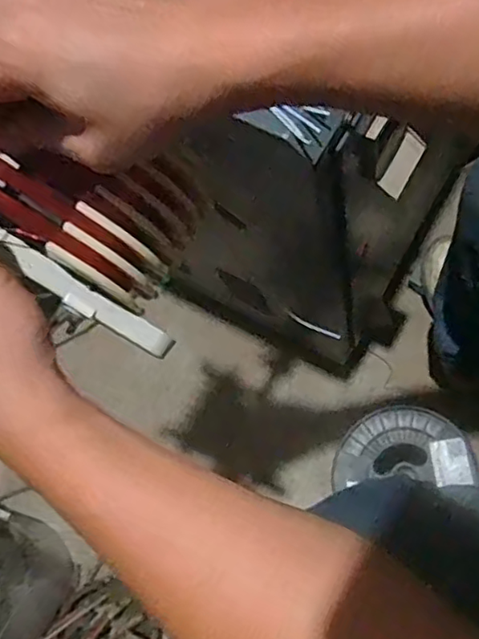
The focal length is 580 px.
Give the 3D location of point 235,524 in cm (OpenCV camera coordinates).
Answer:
(0.1, 9.3, 26.0)

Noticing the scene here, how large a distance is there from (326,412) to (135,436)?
0.805 metres

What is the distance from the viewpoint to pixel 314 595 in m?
0.241

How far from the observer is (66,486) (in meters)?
0.259

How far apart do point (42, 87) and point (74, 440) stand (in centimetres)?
14.7

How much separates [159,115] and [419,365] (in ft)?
2.805

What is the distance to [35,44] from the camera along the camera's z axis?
258 millimetres

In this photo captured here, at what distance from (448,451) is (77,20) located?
69.0 centimetres

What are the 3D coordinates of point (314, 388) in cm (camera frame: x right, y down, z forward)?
(14.9, 13.3, 106.9)

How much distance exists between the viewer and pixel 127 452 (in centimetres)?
27.4

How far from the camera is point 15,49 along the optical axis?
0.259 meters

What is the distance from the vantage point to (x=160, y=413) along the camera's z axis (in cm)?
113.4

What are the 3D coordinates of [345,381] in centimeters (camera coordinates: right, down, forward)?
(20.5, 12.0, 105.0)

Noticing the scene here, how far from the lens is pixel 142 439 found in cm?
28.3

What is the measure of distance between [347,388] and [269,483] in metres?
0.222

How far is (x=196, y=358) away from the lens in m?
1.132

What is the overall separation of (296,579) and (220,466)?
839mm

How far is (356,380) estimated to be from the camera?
1040mm
